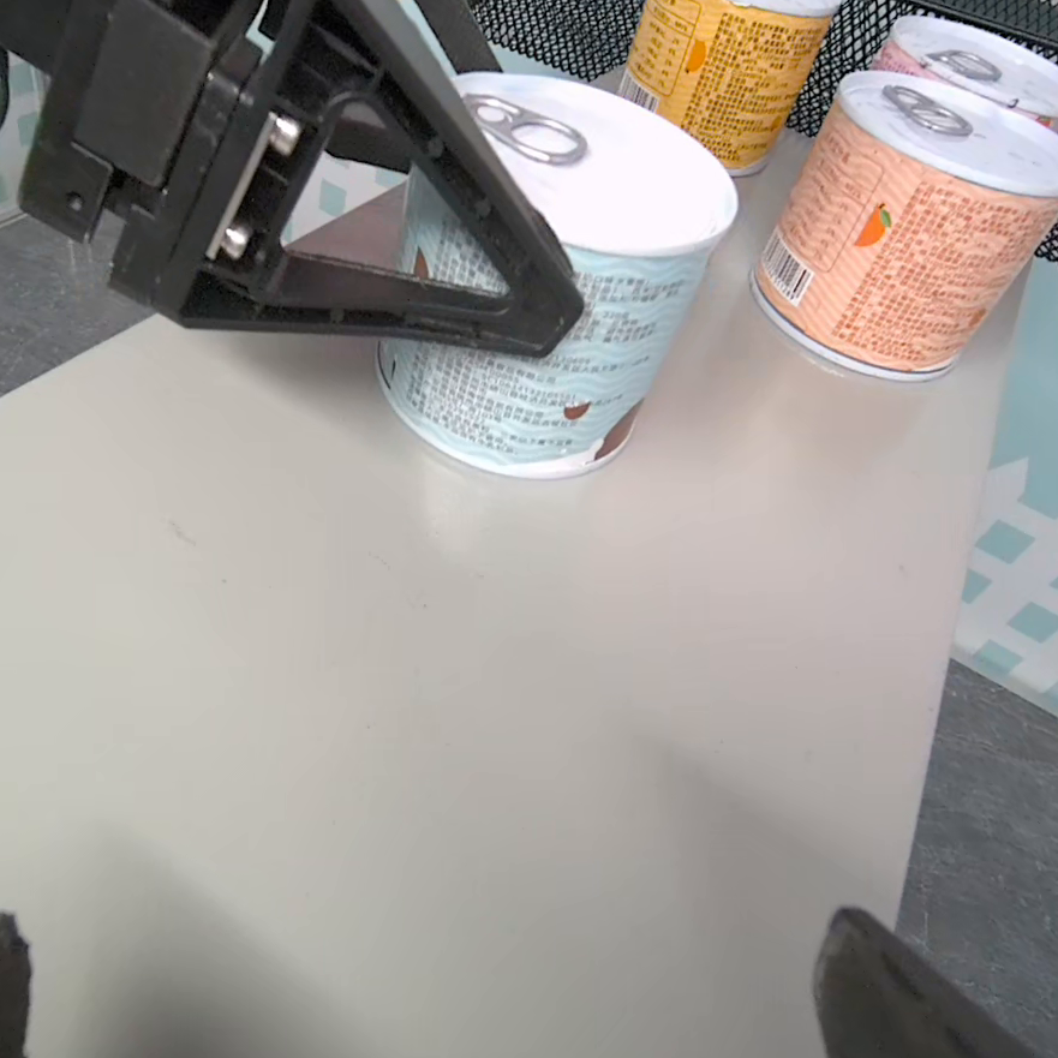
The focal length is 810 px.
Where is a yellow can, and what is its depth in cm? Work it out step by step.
Location: (741, 13)
Edges: (641, 17), (802, 87)
Span in the image = sqrt((802 - 641)**2 + (87 - 17)**2) = 176 px
Physical span ~ 7.0 cm
Distance from the camera = focal length * physical span / span in the image = 810 * 7.0 / 176 = 32.2 cm
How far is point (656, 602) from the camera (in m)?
0.184
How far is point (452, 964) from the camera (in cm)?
12.7
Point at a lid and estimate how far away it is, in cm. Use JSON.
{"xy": [940, 124], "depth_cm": 25.2}
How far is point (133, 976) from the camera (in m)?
0.118
